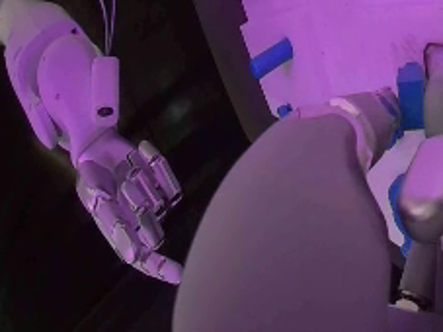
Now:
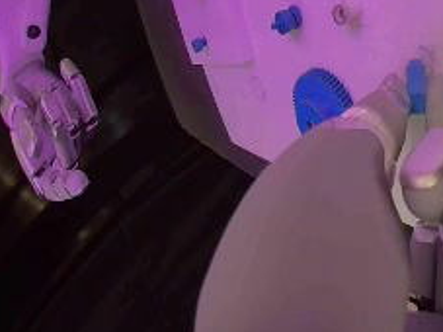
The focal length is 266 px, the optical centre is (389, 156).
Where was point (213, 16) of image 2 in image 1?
[300, 93]
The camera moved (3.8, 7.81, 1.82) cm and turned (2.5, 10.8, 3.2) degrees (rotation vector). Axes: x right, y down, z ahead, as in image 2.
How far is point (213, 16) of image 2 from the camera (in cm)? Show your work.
Same point in image 1: (300, 93)
Lens distortion: too large to triangulate
Depth by eye ≈ 21.6 cm
